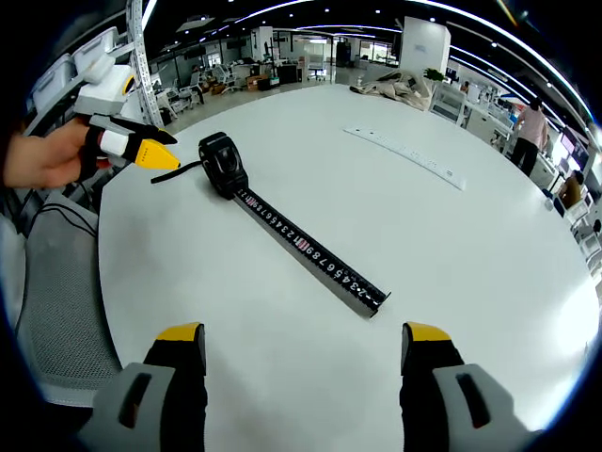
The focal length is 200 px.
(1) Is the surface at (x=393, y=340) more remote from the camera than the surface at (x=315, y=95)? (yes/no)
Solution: no
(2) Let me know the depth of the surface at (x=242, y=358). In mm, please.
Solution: 151mm
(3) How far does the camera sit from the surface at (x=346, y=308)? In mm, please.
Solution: 181mm
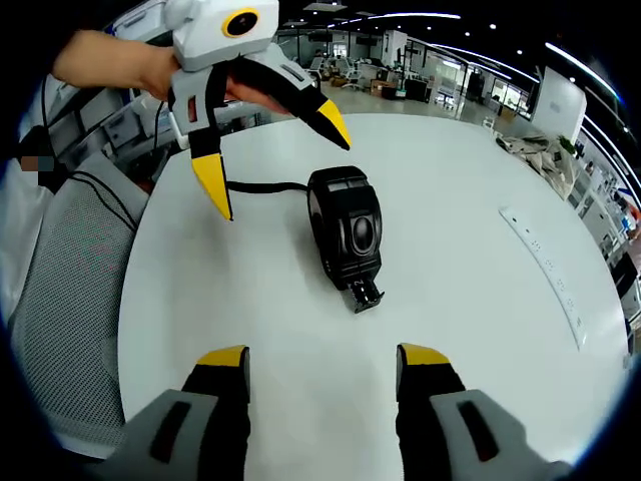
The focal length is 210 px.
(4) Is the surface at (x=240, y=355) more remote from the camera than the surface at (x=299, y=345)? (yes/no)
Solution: no
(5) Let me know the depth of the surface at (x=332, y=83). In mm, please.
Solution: 3820mm
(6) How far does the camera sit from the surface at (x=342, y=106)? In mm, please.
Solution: 2804mm
